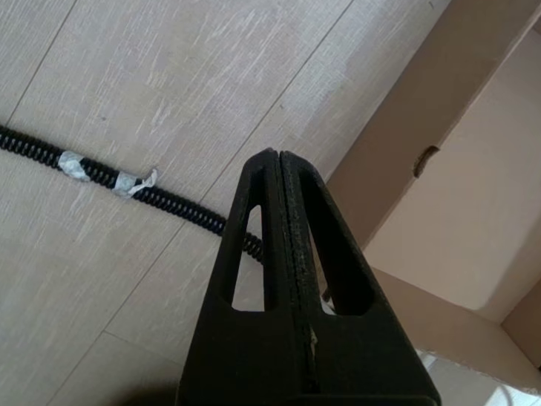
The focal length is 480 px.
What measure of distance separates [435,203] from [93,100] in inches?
15.16

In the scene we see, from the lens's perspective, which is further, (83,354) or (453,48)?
(83,354)

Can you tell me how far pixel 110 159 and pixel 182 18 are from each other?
158 mm

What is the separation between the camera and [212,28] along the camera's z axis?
43.6cm

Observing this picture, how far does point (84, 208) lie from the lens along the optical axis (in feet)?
1.636

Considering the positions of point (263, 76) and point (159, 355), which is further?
point (159, 355)

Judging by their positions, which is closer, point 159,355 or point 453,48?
point 453,48

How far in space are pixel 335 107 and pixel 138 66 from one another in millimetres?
199

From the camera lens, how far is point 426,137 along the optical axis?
1.324ft

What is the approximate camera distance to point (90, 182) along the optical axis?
486mm

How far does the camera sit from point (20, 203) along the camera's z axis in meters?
0.485

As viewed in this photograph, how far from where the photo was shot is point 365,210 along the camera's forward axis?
0.440 meters

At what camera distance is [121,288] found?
553mm

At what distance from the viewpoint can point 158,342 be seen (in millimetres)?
597

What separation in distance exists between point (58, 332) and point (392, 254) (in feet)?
1.349

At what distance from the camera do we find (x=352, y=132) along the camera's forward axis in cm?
50.6

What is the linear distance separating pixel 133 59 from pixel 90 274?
0.825ft

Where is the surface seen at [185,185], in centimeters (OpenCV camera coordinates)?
(-9.0, -1.9, 50.4)

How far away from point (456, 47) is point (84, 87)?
33.7cm

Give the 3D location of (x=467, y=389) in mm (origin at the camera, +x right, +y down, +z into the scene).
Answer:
(284, 270, 724)

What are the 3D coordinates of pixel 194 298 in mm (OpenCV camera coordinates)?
(-92, 114, 572)
